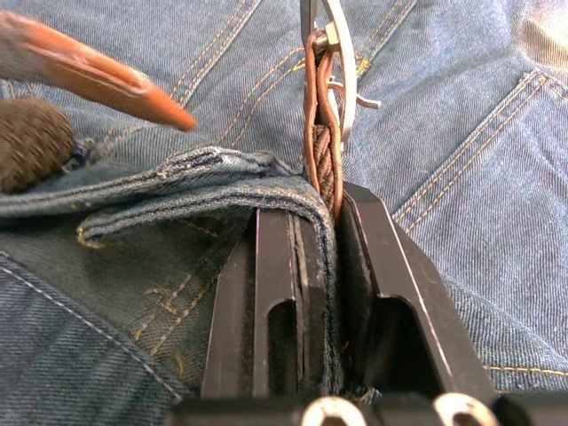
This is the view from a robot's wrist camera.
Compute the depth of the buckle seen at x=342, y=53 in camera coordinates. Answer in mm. 80 millimetres
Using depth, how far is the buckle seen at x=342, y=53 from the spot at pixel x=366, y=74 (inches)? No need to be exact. 3 inches
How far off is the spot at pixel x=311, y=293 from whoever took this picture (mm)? 62 millimetres
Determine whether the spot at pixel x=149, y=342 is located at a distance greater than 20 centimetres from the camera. No
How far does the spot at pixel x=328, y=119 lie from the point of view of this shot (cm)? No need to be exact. 8 centimetres
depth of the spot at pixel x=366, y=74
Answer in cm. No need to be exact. 14 centimetres
